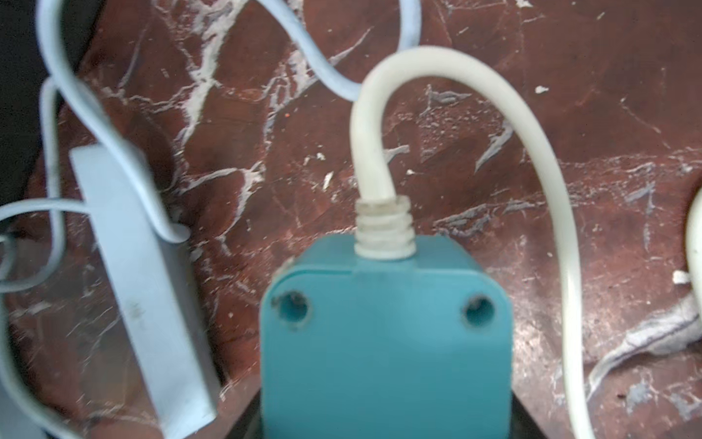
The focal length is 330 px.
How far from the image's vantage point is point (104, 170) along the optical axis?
205 millimetres

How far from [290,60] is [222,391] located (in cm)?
21.9

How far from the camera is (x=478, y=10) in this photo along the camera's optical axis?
15.3 cm

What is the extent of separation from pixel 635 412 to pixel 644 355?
0.03 m

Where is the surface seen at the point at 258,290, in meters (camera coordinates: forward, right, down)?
(0.235, -0.061, 0.043)

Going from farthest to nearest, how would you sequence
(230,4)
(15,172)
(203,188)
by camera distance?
1. (15,172)
2. (203,188)
3. (230,4)

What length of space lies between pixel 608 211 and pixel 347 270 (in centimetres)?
14.6

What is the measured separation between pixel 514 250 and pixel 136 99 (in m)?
0.28

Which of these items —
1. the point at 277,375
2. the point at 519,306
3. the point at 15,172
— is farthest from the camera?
the point at 15,172

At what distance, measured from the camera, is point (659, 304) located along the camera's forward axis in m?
0.14

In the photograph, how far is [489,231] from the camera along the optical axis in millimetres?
168

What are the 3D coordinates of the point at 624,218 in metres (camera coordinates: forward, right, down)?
(0.143, 0.128, -0.001)

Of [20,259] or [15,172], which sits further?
[20,259]

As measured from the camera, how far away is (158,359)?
0.718 ft

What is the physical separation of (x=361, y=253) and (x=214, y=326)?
0.22 metres

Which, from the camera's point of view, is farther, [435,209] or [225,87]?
[225,87]

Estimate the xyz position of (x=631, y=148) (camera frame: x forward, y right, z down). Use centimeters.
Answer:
(13.7, 12.8, -3.0)

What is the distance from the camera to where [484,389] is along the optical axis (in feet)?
0.22

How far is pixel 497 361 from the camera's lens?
0.07 meters

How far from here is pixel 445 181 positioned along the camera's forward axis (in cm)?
17.3

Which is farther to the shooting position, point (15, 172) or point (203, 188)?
point (15, 172)

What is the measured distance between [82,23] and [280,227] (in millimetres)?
206

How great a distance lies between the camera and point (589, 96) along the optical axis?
141mm
